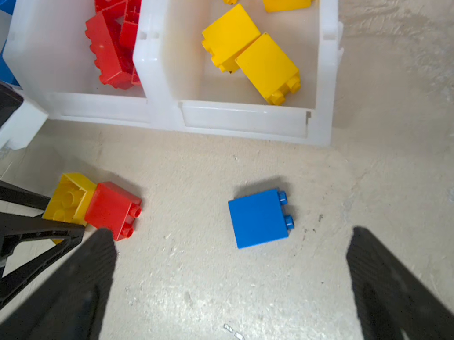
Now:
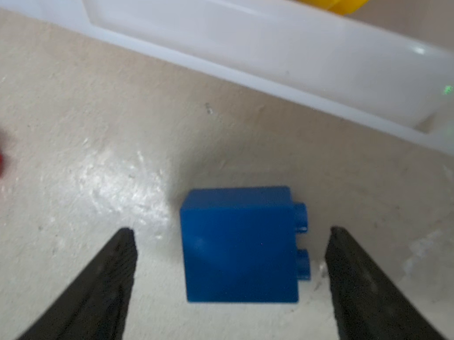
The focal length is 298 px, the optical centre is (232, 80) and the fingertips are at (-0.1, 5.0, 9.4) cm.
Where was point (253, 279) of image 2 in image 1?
[266, 230]
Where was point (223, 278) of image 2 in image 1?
[253, 234]
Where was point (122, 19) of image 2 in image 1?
[196, 122]
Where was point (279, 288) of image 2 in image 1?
[279, 233]
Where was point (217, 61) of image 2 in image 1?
[232, 129]
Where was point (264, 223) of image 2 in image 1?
[266, 200]
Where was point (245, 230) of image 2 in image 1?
[258, 206]
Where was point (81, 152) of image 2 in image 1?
[180, 192]
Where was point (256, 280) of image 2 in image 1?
[268, 231]
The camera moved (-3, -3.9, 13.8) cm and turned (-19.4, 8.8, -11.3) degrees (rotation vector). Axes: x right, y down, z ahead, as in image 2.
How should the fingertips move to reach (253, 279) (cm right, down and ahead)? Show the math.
Match in image 1: (266, 230)
Lens distortion: small
Corrected for the turn = (266, 230) rotated by (19.4, -8.8, 11.3) degrees = (201, 118)
Disparity in y = 118 - 279 = -161 px
Pixels from centre = 118 - 80 = 38 px
Depth = (focal length * move down - pixels from centre * move ahead) / disparity = (298 * (-3.9) - 38 * 13.8) / (-161) = (-1162.2 - 524.4) / (-161) = -1686.6 / (-161) = 10.5 cm
Right of the camera ~ 0.7 cm
Down from the camera ~ 6.6 cm
From the fingertips = (right, down, depth) - fingertips = (0.7, 6.6, 10.5) - (-0.1, 5.0, 9.4) = (0.8, 1.6, 1.1) cm
Is that point where the fingertips would close? maybe
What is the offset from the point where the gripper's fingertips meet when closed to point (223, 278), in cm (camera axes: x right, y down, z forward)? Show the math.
Match in image 1: (253, 234)
Lens distortion: small
Corrected for the turn = (253, 234) rotated by (19.4, -8.8, 11.3) degrees = (189, 119)
Disparity in y = 119 - 278 = -159 px
Pixels from centre = 119 - 80 = 39 px
Depth = (focal length * move down - pixels from centre * move ahead) / disparity = (298 * (-3.9) - 39 * 13.8) / (-159) = (-1162.2 - 538.2) / (-159) = -1700.4 / (-159) = 10.7 cm
Right of the camera ~ -0.3 cm
Down from the camera ~ 6.7 cm
From the fingertips = (right, down, depth) - fingertips = (-0.3, 6.7, 10.7) - (-0.1, 5.0, 9.4) = (-0.2, 1.7, 1.3) cm
Is that point where the fingertips would close? no
